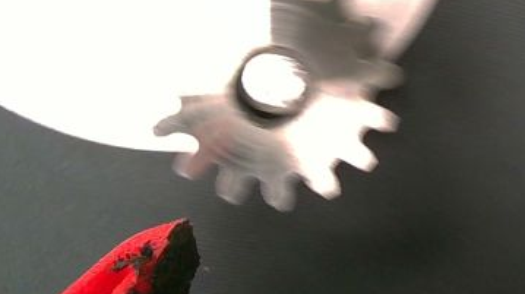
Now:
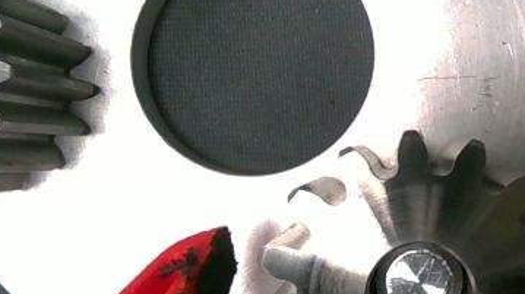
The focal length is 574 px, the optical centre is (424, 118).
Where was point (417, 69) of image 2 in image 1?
out of view
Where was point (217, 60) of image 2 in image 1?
out of view
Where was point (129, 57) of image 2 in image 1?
out of view
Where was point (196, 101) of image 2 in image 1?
out of view
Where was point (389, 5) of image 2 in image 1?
out of view
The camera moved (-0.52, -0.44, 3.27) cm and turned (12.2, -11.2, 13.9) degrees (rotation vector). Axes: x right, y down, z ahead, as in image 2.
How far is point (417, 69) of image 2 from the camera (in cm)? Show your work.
Same point in image 1: out of view, so can't triangulate
Depth by eye: about 11.8 cm
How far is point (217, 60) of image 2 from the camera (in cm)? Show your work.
Same point in image 1: out of view, so can't triangulate
Depth by eye: about 12.3 cm
